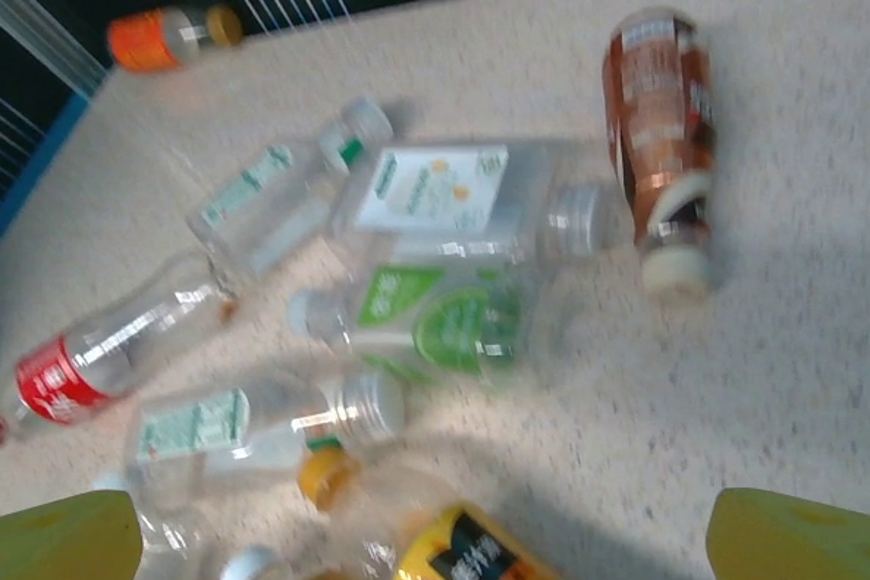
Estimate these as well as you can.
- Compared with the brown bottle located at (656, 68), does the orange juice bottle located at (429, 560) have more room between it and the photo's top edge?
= yes
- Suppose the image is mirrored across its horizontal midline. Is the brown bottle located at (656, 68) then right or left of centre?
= right
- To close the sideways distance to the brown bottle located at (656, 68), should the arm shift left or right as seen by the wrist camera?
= right
